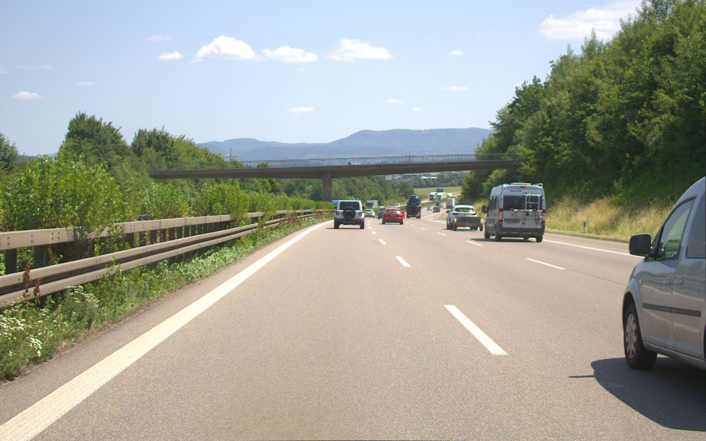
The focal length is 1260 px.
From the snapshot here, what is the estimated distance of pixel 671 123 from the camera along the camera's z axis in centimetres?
7895

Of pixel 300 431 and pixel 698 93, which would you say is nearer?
pixel 300 431

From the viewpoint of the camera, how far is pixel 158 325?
49.5 ft

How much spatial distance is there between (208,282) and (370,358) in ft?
36.3

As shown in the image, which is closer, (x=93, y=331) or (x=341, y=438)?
(x=341, y=438)

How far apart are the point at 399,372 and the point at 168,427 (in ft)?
10.6

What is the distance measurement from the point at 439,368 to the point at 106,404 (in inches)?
134

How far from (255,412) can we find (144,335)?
5.20m

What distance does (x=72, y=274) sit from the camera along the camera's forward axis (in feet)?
49.4

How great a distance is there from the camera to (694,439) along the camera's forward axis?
811 centimetres

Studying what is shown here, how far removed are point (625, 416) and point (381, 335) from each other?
551 centimetres

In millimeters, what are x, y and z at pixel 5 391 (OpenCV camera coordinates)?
(-2683, 1357, 9790)

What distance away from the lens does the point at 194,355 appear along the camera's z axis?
479 inches

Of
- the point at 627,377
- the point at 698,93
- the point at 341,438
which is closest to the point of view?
the point at 341,438

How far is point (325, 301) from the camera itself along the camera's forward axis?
19.0 m

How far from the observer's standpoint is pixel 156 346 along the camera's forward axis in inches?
511

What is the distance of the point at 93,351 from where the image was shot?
487 inches

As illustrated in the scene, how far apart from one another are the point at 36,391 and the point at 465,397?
10.9 feet

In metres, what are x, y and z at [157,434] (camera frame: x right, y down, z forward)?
(-1.24, 1.40, 8.11)

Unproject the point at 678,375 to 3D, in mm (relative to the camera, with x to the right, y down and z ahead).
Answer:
(2680, 1291, 10286)

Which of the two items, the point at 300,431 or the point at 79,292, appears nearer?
the point at 300,431

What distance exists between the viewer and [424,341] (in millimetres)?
13715

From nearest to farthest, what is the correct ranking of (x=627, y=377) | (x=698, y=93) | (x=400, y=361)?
(x=627, y=377) < (x=400, y=361) < (x=698, y=93)
